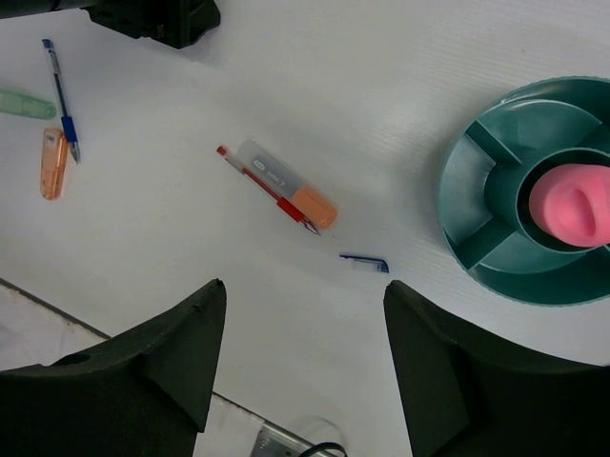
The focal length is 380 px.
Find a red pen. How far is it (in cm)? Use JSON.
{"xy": [287, 207], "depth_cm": 37.9}
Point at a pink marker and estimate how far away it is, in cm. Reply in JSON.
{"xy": [570, 195], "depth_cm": 18.6}
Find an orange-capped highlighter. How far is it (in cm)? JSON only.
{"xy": [53, 140], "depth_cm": 42.6}
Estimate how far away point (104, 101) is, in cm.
41.4
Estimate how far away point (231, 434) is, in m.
0.453
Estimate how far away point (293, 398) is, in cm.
42.7
